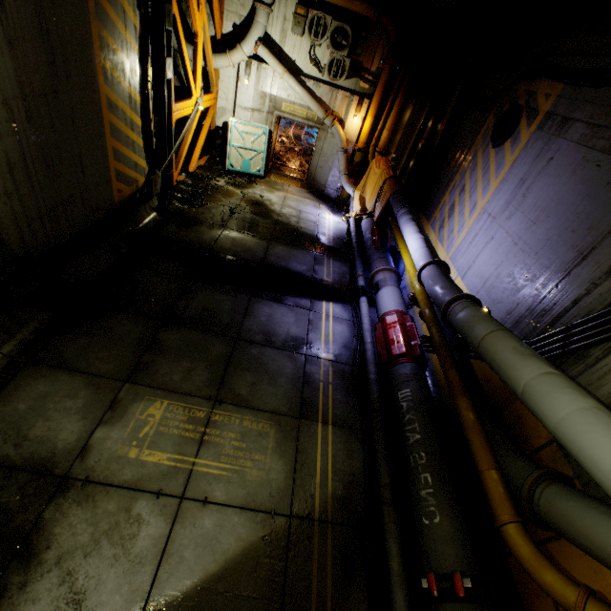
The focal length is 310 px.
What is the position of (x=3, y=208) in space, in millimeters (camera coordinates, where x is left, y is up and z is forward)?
(4474, 1435, 4523)

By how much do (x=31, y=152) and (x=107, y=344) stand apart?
10.6 feet

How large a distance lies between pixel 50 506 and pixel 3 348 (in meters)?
2.75

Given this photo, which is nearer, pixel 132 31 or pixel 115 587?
pixel 115 587

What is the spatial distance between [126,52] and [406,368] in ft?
28.4

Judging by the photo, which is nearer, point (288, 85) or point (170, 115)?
point (170, 115)

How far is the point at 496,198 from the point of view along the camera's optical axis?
6.36m

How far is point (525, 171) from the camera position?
5.73 m

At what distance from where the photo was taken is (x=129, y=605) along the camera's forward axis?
326 cm

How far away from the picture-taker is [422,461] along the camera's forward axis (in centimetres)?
466

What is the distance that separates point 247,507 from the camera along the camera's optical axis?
4207mm

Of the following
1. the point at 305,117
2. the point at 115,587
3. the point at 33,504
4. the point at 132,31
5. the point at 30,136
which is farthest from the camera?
the point at 305,117

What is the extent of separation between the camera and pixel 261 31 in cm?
1079

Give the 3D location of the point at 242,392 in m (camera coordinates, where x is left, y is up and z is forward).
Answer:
(1.14, -1.57, 5.50)

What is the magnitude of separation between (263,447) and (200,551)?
1500 millimetres

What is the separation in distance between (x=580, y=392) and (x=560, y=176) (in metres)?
3.89

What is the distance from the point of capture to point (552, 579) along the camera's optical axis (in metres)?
2.76

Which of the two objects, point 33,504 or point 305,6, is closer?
point 33,504

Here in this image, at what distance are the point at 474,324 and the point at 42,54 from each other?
740cm

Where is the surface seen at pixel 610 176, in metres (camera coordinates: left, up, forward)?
(-4.12, 1.75, 4.12)

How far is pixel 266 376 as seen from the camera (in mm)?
5902

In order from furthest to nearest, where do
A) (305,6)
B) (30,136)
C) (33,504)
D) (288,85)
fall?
(288,85) > (305,6) > (30,136) > (33,504)

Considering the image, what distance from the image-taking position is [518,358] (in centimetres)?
342
